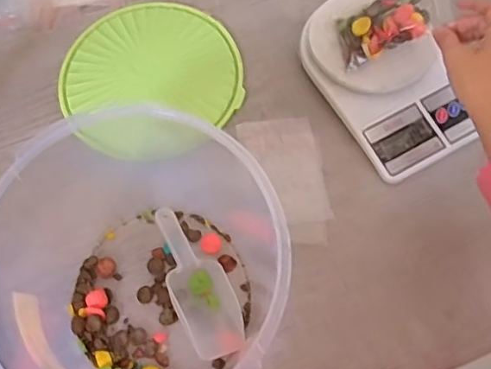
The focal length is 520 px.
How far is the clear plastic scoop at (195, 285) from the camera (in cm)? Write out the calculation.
Endpoints: (162, 208), (229, 356)
Physical size ≈ 14.9 cm
Size in the image = √((229 - 162)² + (356 - 208)²) = 162 px
Depth = focal length · physical size / size in the image = 520 · 14.9 / 162 = 47.8 cm
